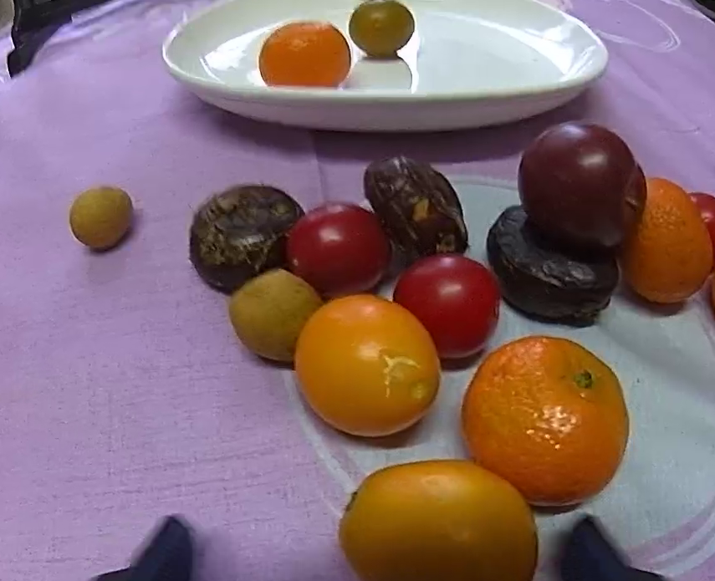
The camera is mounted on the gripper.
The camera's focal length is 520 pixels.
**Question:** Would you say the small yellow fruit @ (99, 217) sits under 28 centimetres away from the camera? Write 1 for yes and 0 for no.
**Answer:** 1

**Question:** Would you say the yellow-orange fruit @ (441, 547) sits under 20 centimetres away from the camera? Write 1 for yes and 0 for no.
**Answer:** 1

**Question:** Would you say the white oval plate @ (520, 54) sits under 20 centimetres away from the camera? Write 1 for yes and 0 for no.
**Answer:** 0

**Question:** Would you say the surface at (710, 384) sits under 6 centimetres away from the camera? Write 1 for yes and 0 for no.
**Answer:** 0

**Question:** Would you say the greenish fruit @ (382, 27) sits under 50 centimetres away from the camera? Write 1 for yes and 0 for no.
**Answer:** 1

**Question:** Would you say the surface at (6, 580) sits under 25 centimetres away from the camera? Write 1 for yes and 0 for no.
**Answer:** 1

